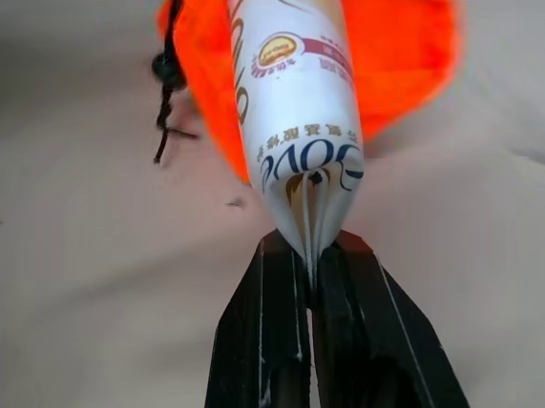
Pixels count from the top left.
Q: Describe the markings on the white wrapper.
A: The white wrapper has large dark blue letters, smaller gold-brown characters, and a red and gold emblem.
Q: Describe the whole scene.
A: A black two-fingered gripper reaches in from the bottom and meets the twisted end of a white wrapped item with printed lettering. Behind the item is a bright orange fabric piece with a black cord beside it. Everything is set against a plain, pale surface.
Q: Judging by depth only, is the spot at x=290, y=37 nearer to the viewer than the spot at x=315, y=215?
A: no
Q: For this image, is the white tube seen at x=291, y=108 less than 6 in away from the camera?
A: yes
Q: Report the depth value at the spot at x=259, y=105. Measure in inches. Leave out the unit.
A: 4
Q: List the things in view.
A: A white printed wrapped item, an orange fabric piece, a black cord with a toggle, and a black gripper on a pale surface.
